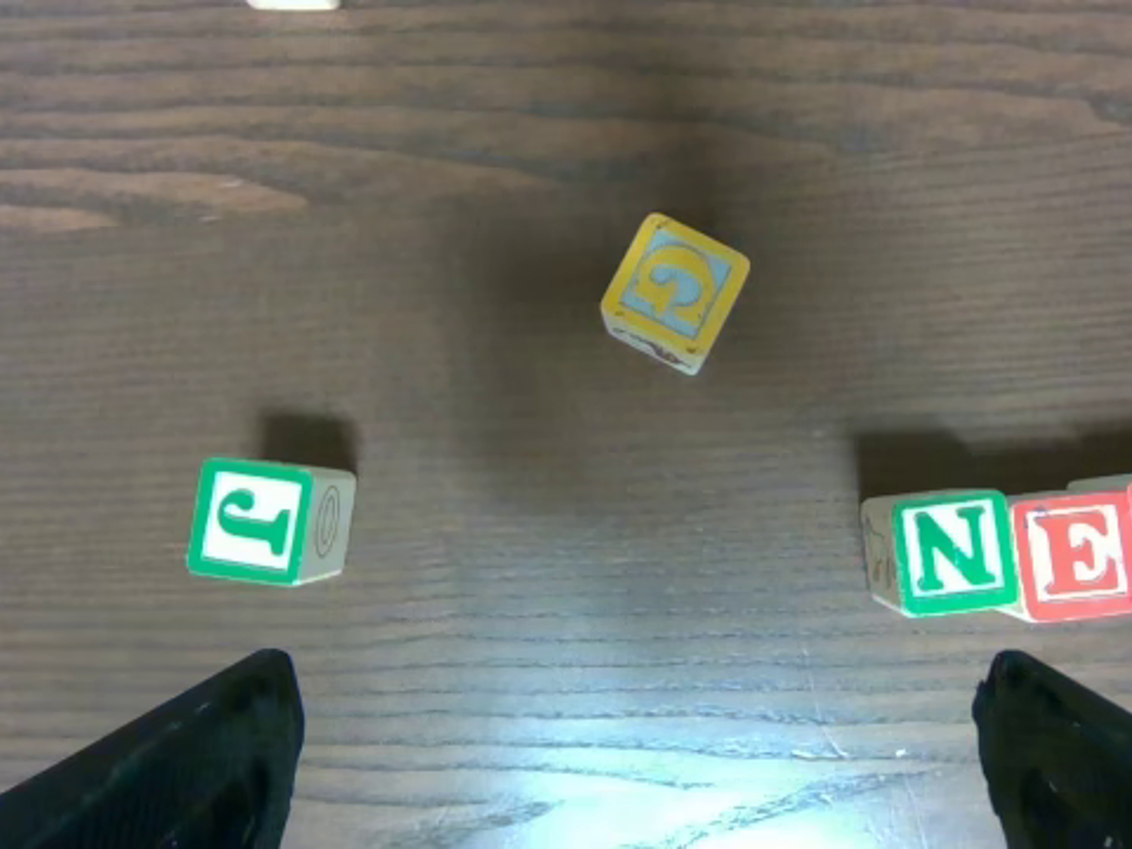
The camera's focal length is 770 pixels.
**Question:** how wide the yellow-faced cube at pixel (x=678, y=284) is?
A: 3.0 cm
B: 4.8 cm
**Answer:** A

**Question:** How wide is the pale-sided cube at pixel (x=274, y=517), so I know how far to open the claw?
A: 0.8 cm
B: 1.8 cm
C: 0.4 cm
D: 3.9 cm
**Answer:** D

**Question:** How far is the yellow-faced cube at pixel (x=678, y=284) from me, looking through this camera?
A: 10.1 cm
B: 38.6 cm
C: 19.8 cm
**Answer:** C

